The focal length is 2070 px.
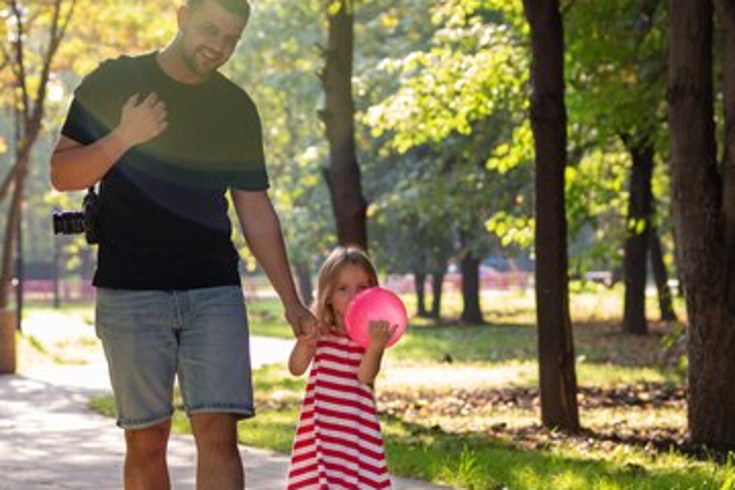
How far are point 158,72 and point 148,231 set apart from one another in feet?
1.76

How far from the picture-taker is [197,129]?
6.95 metres

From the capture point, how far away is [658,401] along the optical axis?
1919 centimetres

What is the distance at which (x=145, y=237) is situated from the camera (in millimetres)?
6911

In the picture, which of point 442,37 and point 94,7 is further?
point 94,7

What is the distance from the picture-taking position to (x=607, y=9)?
73.2ft

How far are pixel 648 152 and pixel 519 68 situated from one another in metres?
6.19

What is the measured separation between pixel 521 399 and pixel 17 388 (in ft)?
19.2

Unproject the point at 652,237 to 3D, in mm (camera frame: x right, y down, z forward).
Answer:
(5036, -125, 36752)

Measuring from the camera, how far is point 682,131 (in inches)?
546

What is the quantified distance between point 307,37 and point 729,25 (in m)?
32.6

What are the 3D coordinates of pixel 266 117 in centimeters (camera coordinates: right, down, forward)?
(-263, -332, 5394)

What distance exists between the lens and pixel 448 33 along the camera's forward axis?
26.6 m

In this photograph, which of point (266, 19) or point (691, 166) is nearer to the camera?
point (691, 166)

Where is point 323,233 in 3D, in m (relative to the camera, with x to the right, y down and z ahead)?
(-1.02, -0.26, 47.97)

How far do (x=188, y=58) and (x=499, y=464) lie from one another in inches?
257

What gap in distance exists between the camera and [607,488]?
1138 cm

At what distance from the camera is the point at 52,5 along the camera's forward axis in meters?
32.6

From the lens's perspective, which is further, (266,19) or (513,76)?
(266,19)

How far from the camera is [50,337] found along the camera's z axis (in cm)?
3721

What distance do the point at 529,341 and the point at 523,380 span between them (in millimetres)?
10519

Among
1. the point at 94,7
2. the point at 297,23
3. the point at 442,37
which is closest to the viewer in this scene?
the point at 442,37

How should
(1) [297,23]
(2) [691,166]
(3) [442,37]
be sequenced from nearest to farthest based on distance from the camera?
1. (2) [691,166]
2. (3) [442,37]
3. (1) [297,23]
